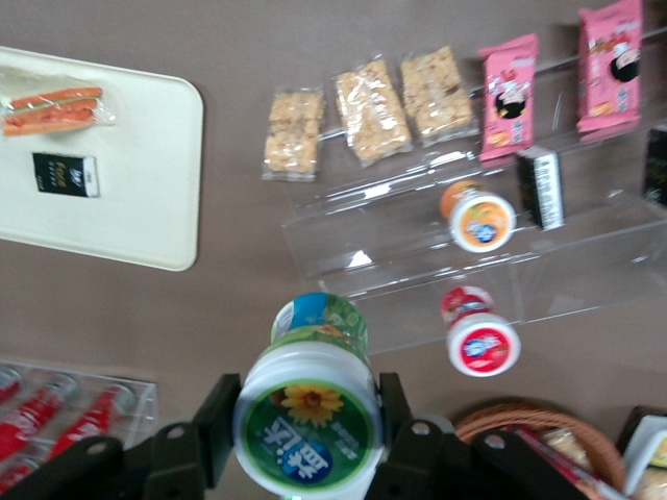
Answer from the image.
Say which is more distant from the camera: the tray at (125, 208) or the spot at (313, 449).
tray at (125, 208)
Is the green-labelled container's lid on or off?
On
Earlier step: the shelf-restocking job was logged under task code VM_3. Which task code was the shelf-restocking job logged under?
The shelf-restocking job was logged under task code VM_3.
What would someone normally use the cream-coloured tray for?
Carrying or serving items
Tell which is farther away: the spot at (36, 213) or the green gum at (311, 417).
spot at (36, 213)
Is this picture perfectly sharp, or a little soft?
A little soft
